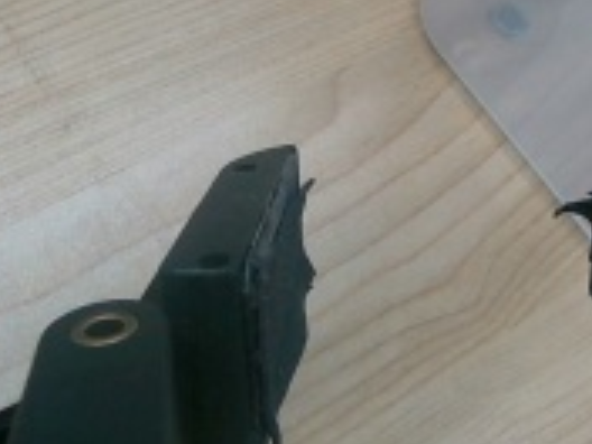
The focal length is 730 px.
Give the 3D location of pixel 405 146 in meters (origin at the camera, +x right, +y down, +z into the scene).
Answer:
(0.030, -0.021, 0.199)

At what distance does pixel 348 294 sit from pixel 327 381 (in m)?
0.022

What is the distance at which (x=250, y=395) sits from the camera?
8.4 cm

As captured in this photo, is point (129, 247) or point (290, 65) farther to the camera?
point (290, 65)

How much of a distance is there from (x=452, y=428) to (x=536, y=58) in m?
0.092

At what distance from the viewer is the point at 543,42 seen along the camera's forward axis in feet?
0.555

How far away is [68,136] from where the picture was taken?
192 millimetres

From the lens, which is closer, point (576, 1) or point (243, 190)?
point (243, 190)

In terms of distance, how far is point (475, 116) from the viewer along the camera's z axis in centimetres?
20.5

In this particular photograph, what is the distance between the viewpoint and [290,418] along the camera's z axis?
6.60 inches

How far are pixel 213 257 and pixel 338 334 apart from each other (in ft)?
0.318

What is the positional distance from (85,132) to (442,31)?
99mm

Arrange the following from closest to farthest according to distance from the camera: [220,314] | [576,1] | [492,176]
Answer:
[220,314], [576,1], [492,176]

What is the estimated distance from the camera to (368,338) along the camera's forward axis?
17.6 centimetres

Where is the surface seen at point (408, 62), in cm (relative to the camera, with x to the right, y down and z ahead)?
(3.3, -4.7, 21.0)

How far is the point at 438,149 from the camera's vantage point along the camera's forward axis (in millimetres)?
199

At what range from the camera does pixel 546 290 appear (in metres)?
0.185

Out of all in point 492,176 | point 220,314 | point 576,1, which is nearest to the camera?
point 220,314

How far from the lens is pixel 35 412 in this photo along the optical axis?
67 mm

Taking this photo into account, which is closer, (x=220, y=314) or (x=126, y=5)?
(x=220, y=314)

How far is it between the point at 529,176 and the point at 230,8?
0.098 m

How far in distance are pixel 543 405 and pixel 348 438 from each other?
49 millimetres

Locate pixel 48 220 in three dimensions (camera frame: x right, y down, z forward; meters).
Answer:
(-0.058, 0.000, 0.183)
